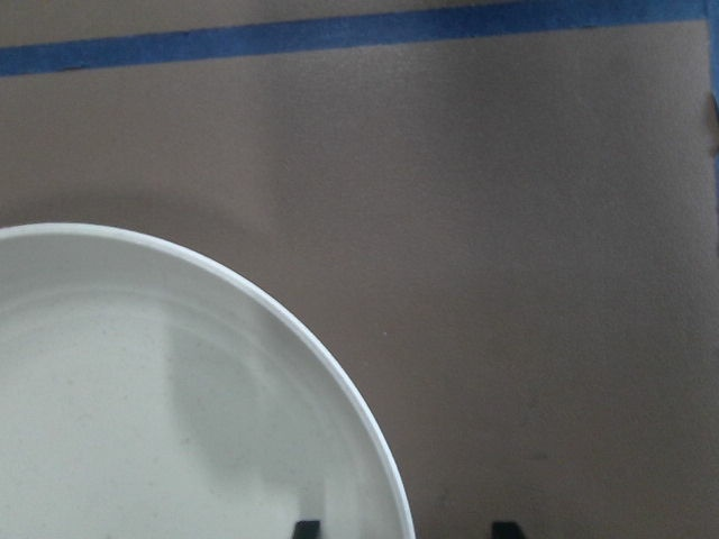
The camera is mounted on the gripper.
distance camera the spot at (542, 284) The camera is 16 cm from the spot at (542, 284).
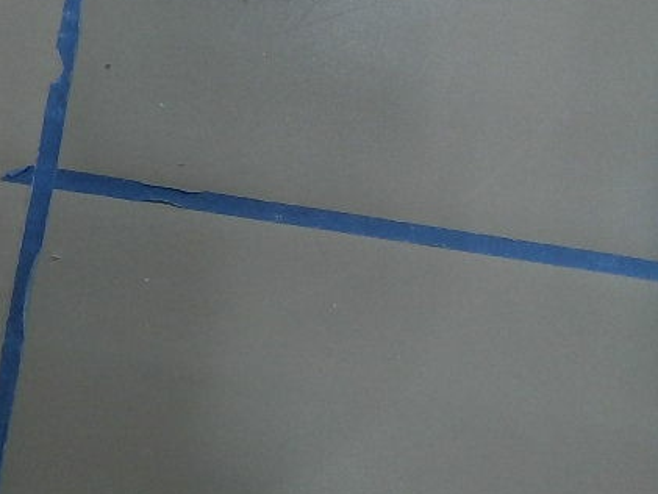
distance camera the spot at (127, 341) The camera is 35 cm from the spot at (127, 341).
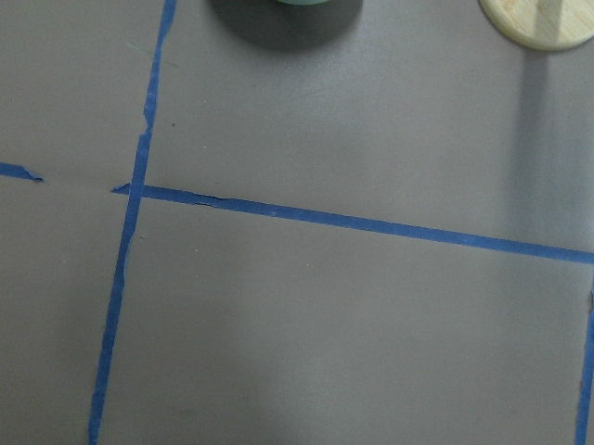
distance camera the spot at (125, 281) The camera is 35 cm from the spot at (125, 281).
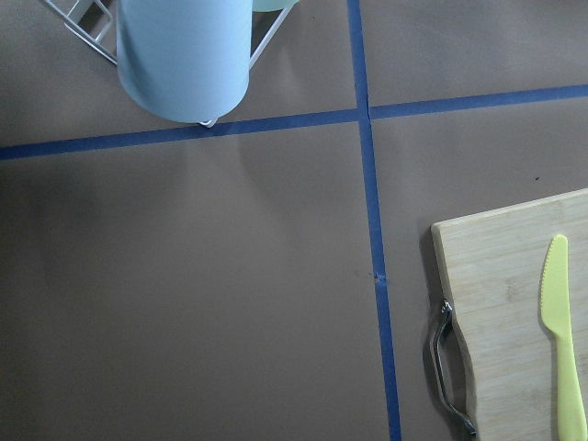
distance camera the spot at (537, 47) The camera is 34 cm from the spot at (537, 47).
